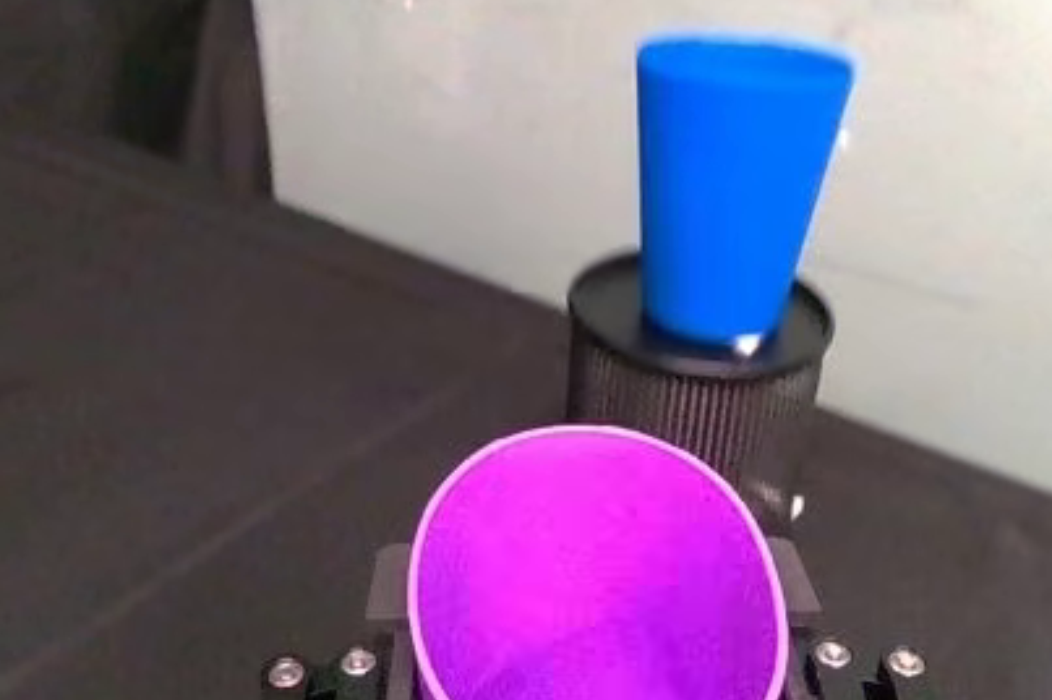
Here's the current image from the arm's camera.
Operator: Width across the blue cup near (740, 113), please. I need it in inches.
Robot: 2.0 inches
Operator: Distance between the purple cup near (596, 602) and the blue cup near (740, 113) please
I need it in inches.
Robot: 5.9 inches
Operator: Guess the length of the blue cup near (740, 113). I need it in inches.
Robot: 3.7 inches
